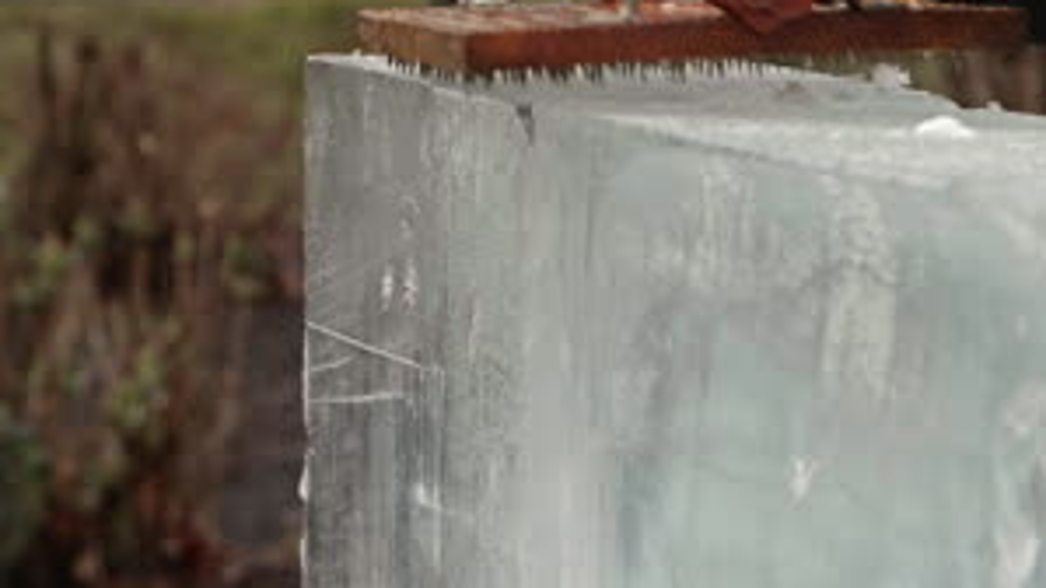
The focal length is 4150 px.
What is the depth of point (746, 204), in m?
1.553
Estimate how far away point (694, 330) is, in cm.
158.5
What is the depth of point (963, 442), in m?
1.470
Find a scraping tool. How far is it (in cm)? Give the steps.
Position in the image: (666, 29)
Endpoints: (358, 29), (1023, 29)
Size in pixels = 1023 - 358 = 665 px
Physical size ≈ 27.3 cm
Distance = focal length · physical size / size in pixels = 4150 · 27.3 / 665 = 170.4 cm
